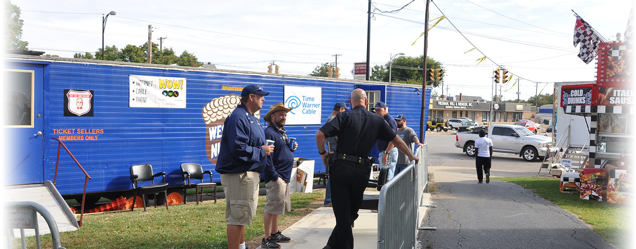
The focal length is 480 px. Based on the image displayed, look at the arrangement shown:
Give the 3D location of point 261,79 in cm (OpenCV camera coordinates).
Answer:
(-132, -105, 1118)

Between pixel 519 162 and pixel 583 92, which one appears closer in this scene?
pixel 583 92

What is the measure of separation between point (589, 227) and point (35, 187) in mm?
8934

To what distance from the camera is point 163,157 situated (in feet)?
31.6

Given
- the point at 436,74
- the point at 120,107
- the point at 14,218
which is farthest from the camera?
the point at 436,74

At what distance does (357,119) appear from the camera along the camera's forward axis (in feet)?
15.9

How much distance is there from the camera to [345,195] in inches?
188

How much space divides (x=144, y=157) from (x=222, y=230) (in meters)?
3.58

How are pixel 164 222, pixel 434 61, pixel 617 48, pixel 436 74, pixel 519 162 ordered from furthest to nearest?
pixel 434 61
pixel 436 74
pixel 519 162
pixel 617 48
pixel 164 222

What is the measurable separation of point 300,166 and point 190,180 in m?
2.38

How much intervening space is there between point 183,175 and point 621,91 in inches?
383

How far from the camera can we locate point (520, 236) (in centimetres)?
682

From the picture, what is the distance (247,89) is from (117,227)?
3.39 m

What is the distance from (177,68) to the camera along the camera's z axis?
385 inches

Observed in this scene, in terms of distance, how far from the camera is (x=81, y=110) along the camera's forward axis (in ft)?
27.9

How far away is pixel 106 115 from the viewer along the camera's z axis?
883 cm

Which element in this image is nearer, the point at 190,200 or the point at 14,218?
the point at 14,218

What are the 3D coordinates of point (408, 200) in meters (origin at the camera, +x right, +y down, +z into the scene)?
(0.88, 0.74, 4.63)

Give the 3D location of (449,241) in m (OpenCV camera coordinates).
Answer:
(1.76, 1.57, 6.41)

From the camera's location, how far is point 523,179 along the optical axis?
14484 millimetres

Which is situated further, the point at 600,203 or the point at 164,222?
the point at 600,203

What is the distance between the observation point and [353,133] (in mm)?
4816

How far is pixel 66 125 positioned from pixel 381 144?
5453 millimetres
